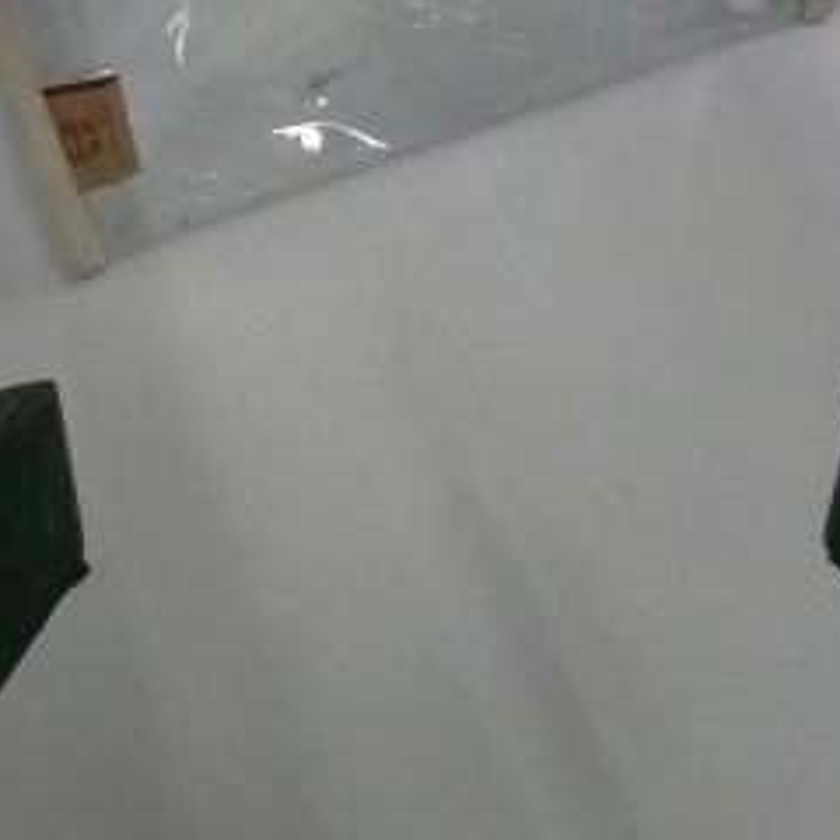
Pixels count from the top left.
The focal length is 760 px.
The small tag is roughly 16 mm across.
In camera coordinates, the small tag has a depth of 173 mm.
